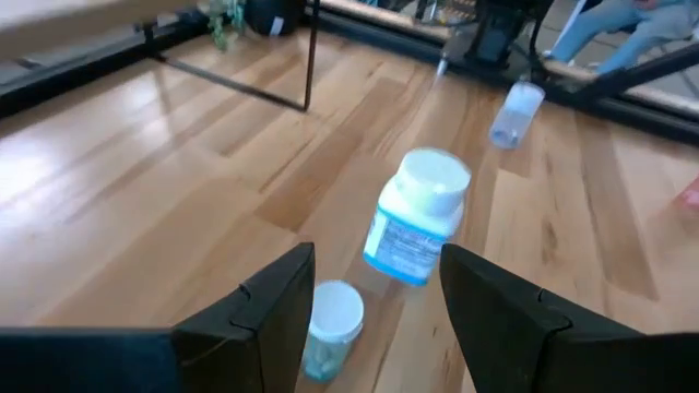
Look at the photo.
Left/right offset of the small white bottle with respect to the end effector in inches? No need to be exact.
Right: 1 in.
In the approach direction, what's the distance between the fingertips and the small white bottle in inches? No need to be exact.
3 in.
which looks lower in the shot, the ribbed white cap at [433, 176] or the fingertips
The fingertips.
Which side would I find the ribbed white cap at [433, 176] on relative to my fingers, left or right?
Right.
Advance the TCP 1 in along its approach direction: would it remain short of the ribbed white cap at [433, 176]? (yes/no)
Yes.
